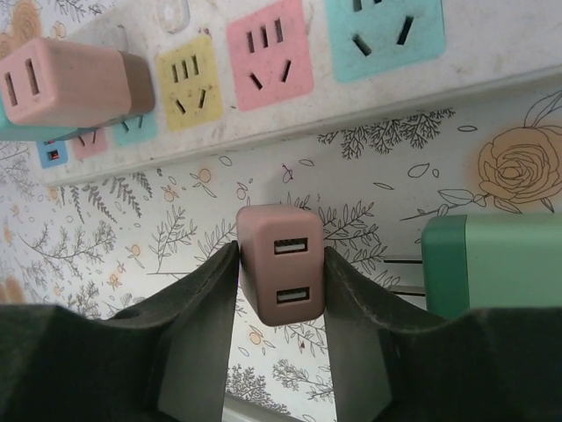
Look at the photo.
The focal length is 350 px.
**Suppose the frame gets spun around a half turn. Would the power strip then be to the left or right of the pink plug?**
left

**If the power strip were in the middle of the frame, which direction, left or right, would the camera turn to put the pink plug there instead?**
left

